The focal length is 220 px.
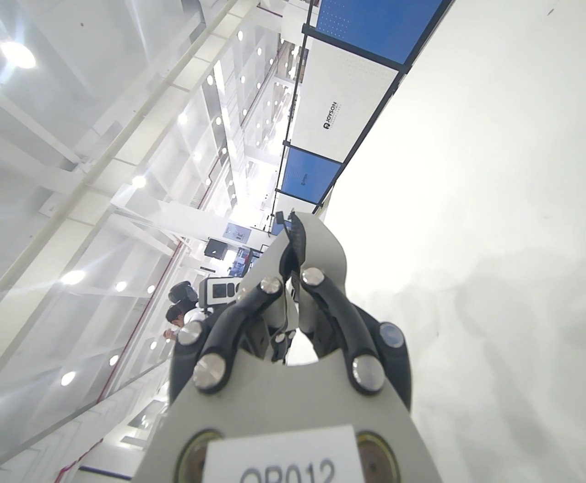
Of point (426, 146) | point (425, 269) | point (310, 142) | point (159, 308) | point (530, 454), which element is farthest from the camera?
point (159, 308)

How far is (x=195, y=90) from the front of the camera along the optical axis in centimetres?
633.8

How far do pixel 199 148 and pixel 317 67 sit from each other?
710.8 centimetres

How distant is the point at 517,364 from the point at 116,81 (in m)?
8.18

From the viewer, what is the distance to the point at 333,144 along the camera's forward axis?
280.9cm

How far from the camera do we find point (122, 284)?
647.1 centimetres

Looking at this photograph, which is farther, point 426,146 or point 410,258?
point 426,146

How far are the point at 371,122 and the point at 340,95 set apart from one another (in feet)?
1.60

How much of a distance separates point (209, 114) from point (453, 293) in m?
9.24

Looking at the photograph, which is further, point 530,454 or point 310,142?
point 310,142

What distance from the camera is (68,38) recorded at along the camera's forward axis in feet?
13.89

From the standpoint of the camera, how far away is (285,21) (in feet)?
24.49

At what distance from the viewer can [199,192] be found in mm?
8444

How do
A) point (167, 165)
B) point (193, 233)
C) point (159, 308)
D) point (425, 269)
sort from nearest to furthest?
1. point (425, 269)
2. point (193, 233)
3. point (167, 165)
4. point (159, 308)

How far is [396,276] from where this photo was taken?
0.717 feet

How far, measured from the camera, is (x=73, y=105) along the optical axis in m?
4.70

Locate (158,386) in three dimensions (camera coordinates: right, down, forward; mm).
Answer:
(-5260, 5949, 7719)

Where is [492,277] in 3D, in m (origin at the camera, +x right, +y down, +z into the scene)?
(0.120, 0.029, 0.126)

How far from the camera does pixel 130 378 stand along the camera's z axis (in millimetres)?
7313

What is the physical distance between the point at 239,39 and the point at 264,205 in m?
6.04

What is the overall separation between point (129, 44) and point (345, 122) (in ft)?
22.19

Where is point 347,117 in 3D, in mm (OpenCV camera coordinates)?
(617, -1346, 2452)

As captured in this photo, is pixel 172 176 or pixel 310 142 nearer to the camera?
pixel 310 142
